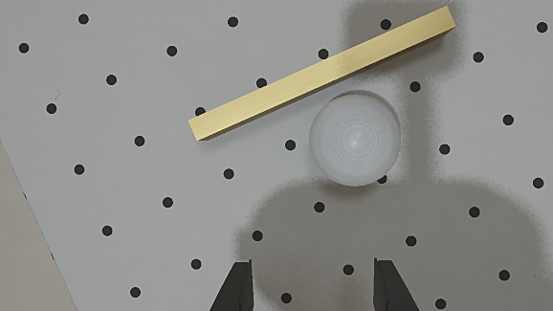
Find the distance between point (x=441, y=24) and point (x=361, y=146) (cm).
7
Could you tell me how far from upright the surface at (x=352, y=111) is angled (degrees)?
53
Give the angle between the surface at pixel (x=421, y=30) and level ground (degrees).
0
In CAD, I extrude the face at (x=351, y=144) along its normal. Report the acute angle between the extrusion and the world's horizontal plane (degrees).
81
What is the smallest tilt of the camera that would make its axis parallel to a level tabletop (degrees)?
84
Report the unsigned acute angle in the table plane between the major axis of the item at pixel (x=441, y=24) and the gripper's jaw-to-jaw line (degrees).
23
